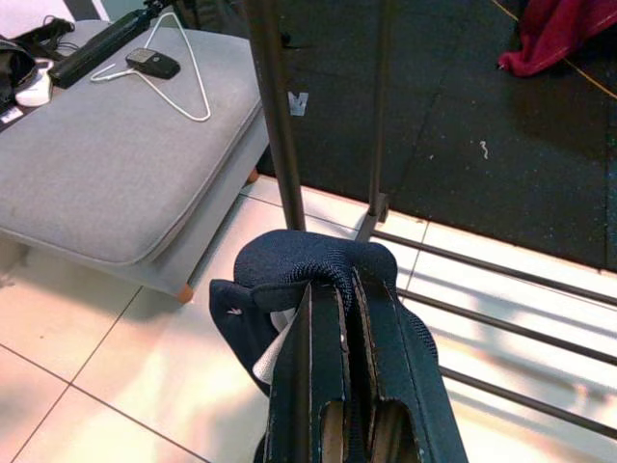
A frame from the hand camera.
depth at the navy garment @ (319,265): 4.1 in.
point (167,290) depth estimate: 27.8 in.
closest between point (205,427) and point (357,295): Point (357,295).
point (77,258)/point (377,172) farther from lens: Point (377,172).
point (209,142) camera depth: 25.8 in.
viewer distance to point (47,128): 26.5 in.
